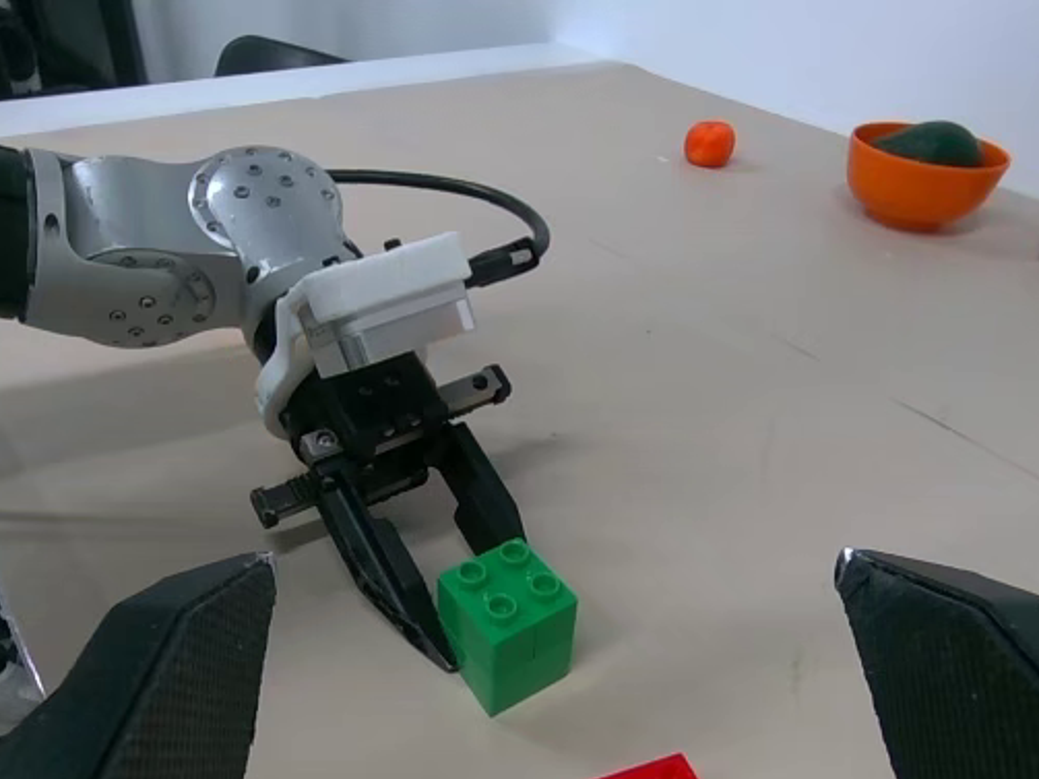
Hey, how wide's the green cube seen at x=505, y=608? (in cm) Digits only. 3.9
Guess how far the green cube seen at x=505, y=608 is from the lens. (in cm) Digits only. 23.4
